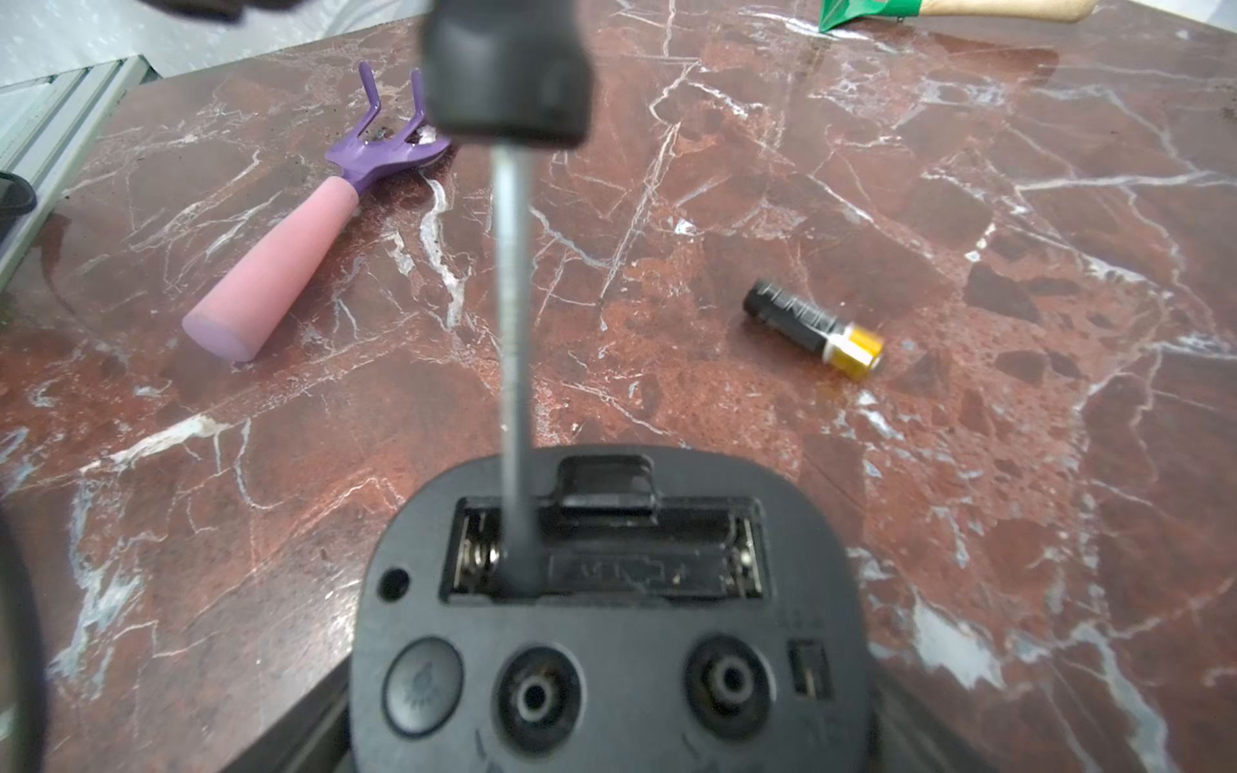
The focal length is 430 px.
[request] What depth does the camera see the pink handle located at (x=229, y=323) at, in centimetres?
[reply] 17.4 cm
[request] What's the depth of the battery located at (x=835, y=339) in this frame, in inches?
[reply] 6.0 in
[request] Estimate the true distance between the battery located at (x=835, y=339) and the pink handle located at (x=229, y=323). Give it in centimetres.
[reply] 23.2 cm
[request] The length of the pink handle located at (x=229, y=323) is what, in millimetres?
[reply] 102 mm
